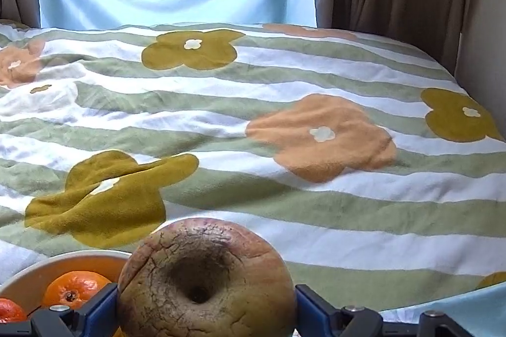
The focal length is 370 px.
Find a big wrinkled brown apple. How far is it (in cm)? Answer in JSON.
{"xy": [206, 296], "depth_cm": 11.6}
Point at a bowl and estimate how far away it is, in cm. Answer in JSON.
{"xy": [26, 287], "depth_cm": 24.8}
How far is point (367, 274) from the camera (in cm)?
45.9
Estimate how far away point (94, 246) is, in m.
0.521
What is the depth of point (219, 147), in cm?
65.7
